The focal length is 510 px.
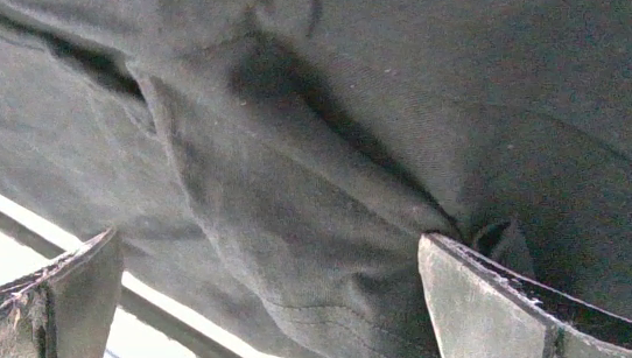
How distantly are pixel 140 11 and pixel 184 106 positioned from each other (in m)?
0.036

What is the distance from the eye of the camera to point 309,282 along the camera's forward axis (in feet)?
0.598

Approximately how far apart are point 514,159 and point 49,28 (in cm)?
19.6

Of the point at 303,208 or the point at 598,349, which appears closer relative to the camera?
the point at 598,349

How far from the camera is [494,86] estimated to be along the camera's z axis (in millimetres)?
131

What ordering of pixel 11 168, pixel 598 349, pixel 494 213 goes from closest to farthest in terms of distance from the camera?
1. pixel 598 349
2. pixel 494 213
3. pixel 11 168

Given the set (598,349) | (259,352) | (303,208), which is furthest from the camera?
(259,352)

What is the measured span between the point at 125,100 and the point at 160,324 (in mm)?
145

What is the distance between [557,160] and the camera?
5.27 inches

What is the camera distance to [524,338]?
0.297 ft

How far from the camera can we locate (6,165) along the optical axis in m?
0.292

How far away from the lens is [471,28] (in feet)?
0.418

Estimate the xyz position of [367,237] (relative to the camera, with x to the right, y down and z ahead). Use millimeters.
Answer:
(17, 19, 167)

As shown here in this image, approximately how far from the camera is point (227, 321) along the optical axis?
240 millimetres

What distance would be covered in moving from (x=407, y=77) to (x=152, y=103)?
0.099 metres

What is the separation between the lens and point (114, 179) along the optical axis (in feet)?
0.772

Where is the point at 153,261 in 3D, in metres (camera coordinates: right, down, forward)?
(-0.083, 0.042, 0.252)

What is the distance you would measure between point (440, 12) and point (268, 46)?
5.4cm

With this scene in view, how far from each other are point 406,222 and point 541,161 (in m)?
0.042

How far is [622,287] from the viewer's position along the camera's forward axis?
0.139 meters

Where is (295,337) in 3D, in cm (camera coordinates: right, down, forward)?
(-0.8, 6.3, 20.0)

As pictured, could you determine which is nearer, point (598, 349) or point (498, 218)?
point (598, 349)

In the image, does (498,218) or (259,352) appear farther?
(259,352)
